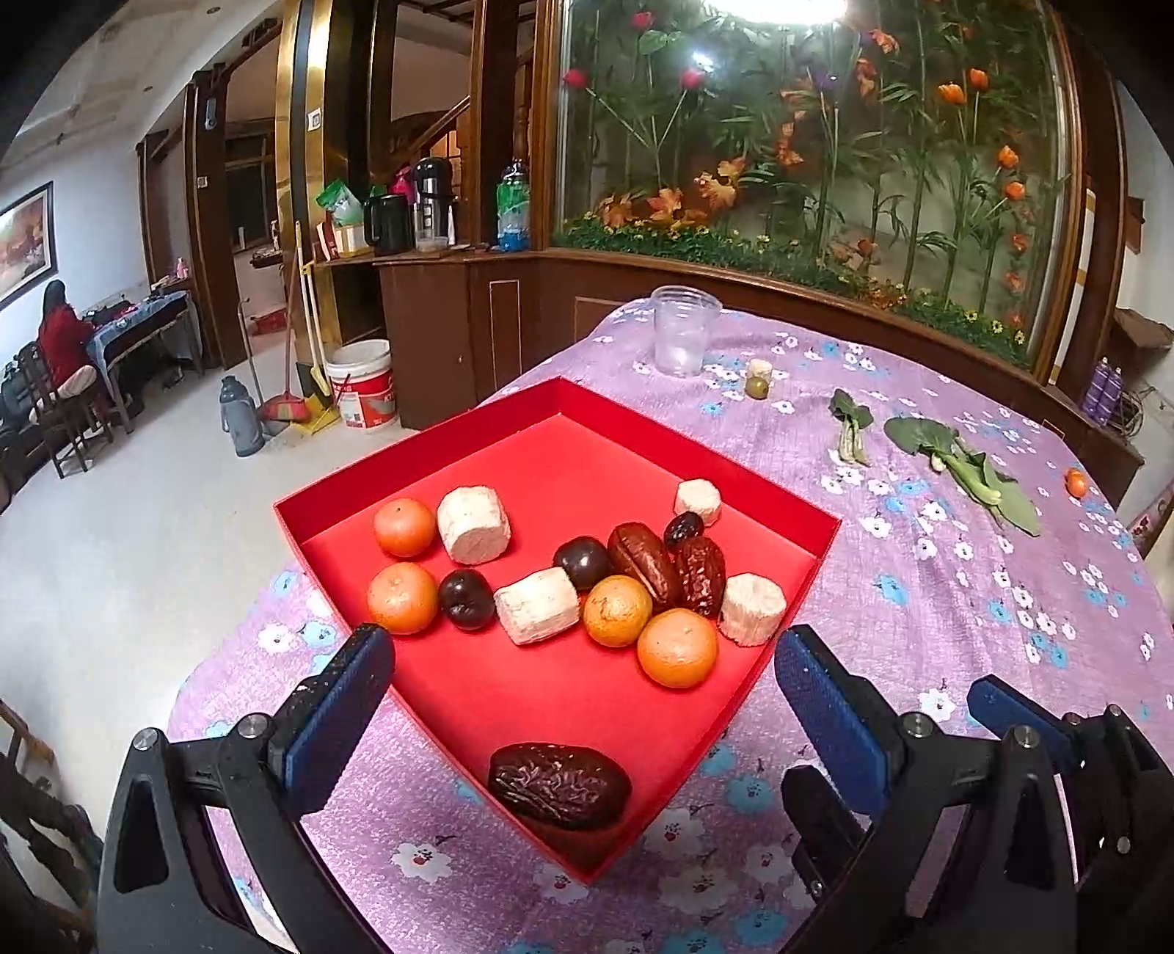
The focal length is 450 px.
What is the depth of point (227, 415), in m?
1.486
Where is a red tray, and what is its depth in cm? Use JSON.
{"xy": [572, 461], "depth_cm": 31.8}
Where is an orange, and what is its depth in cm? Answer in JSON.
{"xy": [679, 643], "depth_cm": 17.8}
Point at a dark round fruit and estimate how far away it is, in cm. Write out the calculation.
Position in the image: (467, 597)
Edges: (459, 570), (474, 629)
Apparent span = √((474 − 459)² + (629 − 570)²) = 61 px
Real span ≈ 2.8 cm
Depth = focal length × real span / apparent span = 450 × 2.8 / 61 = 20.7 cm
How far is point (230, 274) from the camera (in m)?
2.277
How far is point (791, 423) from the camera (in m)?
0.403
